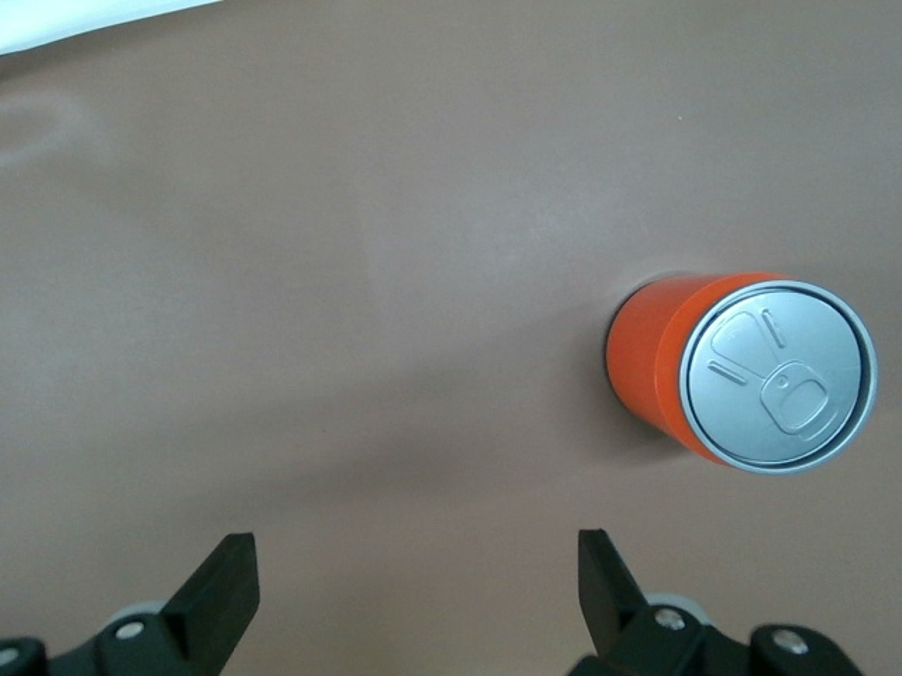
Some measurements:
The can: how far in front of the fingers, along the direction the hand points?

Approximately 28.8 cm.

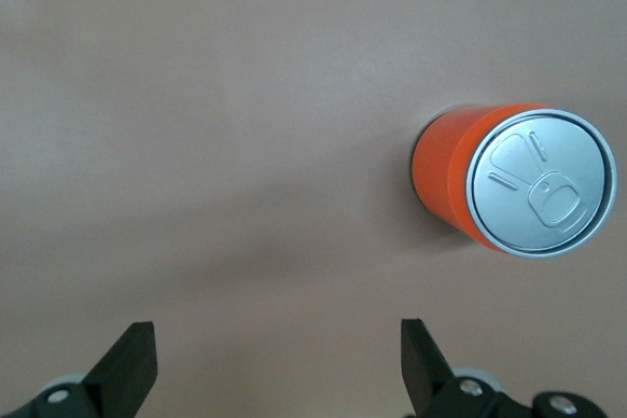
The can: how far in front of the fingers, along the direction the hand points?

Approximately 28.8 cm.

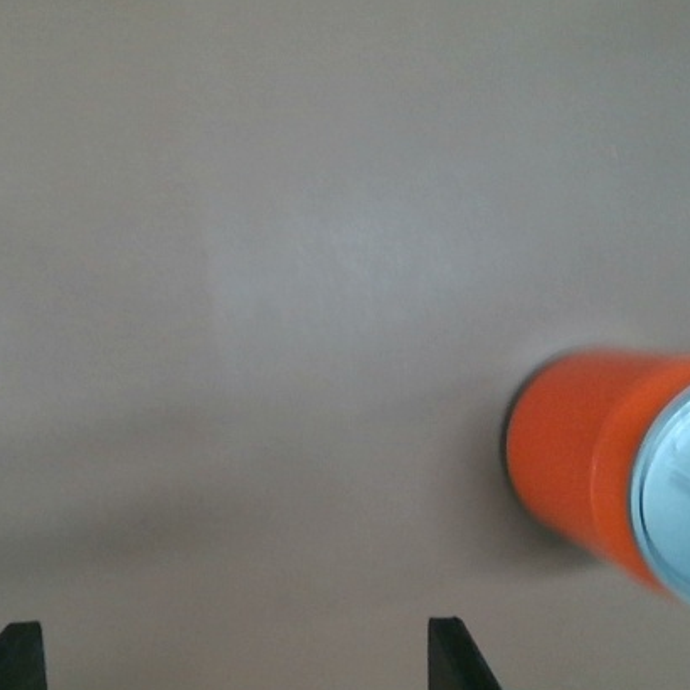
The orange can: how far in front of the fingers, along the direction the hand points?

Approximately 25.8 cm.

